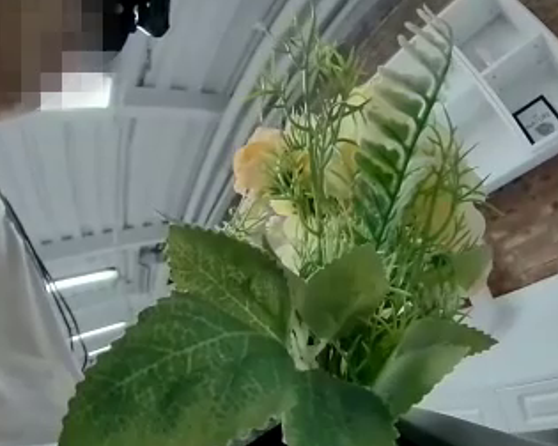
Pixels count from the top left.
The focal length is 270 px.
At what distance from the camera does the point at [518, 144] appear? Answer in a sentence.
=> The depth is 79.9 cm.
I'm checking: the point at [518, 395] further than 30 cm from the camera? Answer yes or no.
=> Yes
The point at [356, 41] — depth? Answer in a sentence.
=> I'd say 147.0 cm.
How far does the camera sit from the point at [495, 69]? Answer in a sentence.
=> The point at [495, 69] sits about 67.7 cm away.
